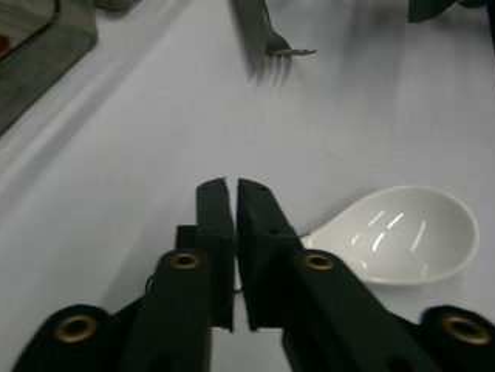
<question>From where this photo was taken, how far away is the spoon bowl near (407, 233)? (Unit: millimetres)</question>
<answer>Roughly 144 millimetres</answer>
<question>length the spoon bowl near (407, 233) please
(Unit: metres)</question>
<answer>Roughly 0.068 metres</answer>
